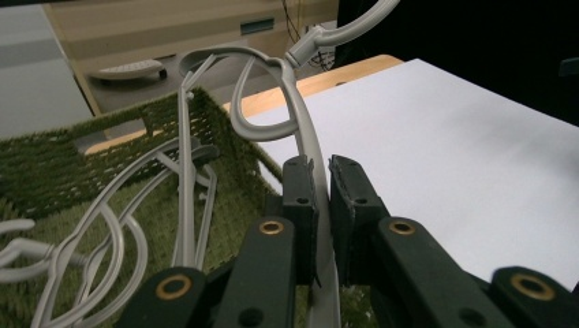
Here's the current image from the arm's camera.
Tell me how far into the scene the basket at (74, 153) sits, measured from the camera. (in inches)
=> 13.7
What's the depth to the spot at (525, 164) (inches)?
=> 19.3
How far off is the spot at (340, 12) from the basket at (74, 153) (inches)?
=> 58.1
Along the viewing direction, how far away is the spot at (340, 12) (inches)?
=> 59.2
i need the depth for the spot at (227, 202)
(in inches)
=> 15.5
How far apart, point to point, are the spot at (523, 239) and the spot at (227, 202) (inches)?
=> 15.3
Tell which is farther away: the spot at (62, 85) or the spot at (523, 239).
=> spot at (62, 85)
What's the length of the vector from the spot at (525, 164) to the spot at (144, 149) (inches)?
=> 23.6
